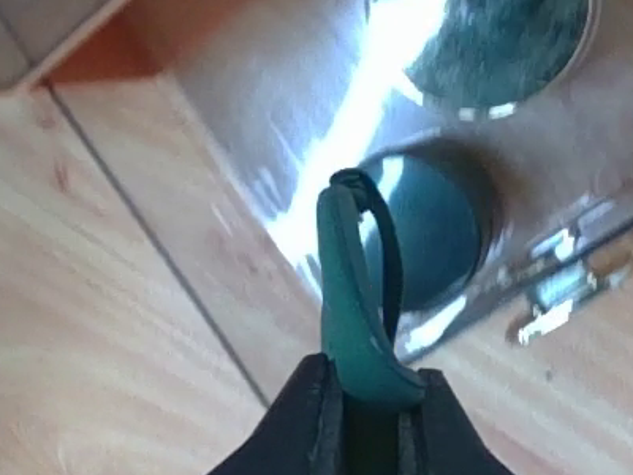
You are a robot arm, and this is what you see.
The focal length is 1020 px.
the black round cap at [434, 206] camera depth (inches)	10.9
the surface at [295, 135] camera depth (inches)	12.8
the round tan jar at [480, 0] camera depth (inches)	9.7
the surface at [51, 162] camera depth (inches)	14.1
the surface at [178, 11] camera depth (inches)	13.0
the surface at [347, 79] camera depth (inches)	12.5
